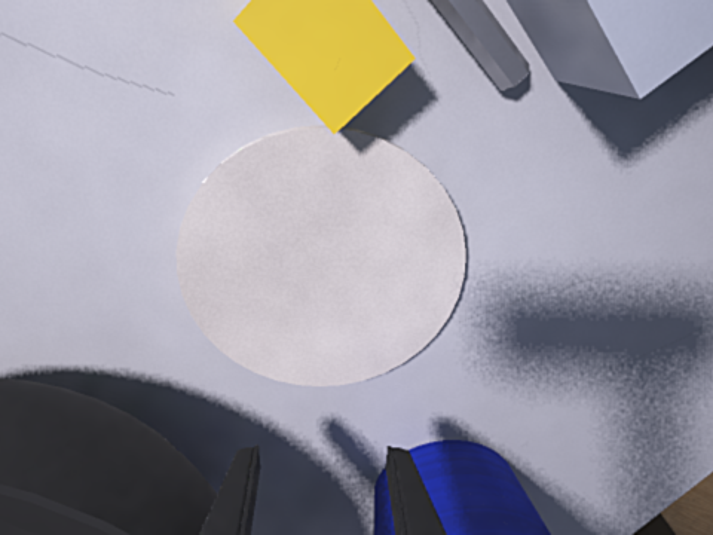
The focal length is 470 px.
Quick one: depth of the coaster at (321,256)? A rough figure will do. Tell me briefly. Roughly 0.14 meters.
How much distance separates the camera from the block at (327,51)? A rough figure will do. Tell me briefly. Roughly 0.10 meters from the viewpoint.
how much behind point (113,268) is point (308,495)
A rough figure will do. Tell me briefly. My estimate is 0.05 meters.
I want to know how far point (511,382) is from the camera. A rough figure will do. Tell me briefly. Approximately 0.17 meters.
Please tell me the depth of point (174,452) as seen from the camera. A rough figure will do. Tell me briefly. I'd estimate 0.14 meters.
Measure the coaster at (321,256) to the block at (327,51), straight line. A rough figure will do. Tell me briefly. They're about 0.06 meters apart.
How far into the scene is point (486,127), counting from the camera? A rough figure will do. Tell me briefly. Its depth is about 0.13 meters.
